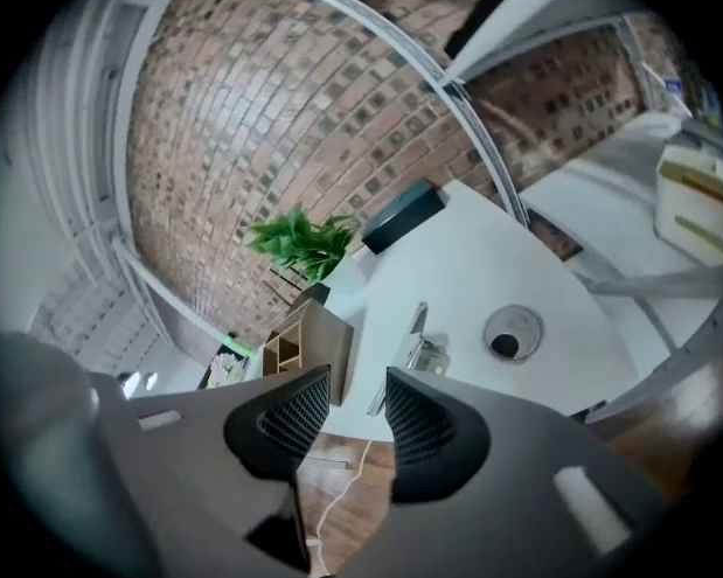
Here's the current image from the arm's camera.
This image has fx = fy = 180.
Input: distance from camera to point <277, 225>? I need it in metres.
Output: ~0.343 m
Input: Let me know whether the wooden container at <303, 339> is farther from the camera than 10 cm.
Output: yes
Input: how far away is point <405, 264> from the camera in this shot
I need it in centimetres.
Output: ~37.2 cm
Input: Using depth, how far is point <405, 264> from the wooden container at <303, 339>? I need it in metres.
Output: ~0.254 m
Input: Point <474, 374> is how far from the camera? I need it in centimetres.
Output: ~15.0 cm
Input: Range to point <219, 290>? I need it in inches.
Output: ~42.6 in
